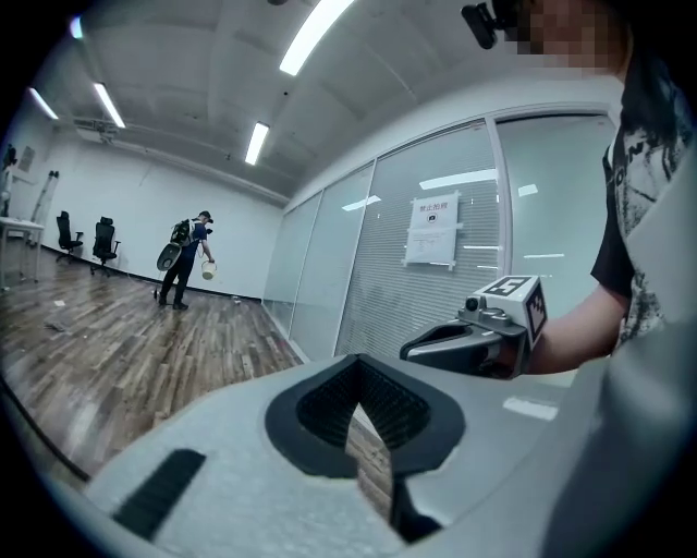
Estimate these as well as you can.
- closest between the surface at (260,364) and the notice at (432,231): The notice at (432,231)
